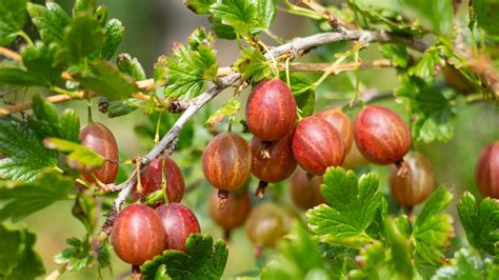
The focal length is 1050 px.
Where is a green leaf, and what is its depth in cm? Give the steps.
Pixel: (345, 207)
Opposite edges: (333, 243), (363, 175)
Size in the image = √((363 - 333)² + (243 - 175)²) = 74 px
Actual size ≈ 2.7 cm
Depth = focal length · actual size / size in the image = 1050 · 2.7 / 74 = 38.3 cm
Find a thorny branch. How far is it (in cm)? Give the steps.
Pixel: (234, 78)
Opposite edges: (116, 187), (381, 32)
Size in the image = √((381 - 116)² + (187 - 32)²) = 307 px
Actual size ≈ 11.2 cm
Depth = focal length · actual size / size in the image = 1050 · 11.2 / 307 = 38.3 cm
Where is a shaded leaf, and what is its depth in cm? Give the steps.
Pixel: (433, 227)
Opposite edges: (427, 261), (440, 186)
Size in the image = √((440 - 427)² + (261 - 186)²) = 76 px
Actual size ≈ 2.7 cm
Depth = focal length · actual size / size in the image = 1050 · 2.7 / 76 = 37.3 cm
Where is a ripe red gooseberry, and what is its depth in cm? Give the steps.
Pixel: (138, 235)
Opposite edges: (135, 264), (140, 204)
Size in the image = √((140 - 135)² + (264 - 204)²) = 60 px
Actual size ≈ 2.0 cm
Depth = focal length · actual size / size in the image = 1050 · 2.0 / 60 = 35.0 cm
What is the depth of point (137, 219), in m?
0.343
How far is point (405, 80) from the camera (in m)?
0.450
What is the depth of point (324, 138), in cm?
37.9
